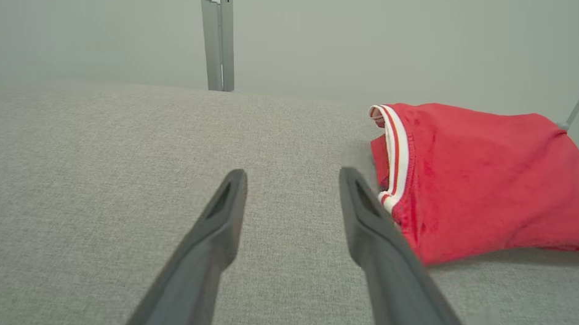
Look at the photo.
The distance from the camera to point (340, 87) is 83.5 centimetres.
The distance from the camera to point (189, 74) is 81.8 centimetres.
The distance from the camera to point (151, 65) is 80.6 centimetres.
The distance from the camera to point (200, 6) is 71.9 centimetres.
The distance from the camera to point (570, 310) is 22.6 centimetres.
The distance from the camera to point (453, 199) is 25.8 centimetres.
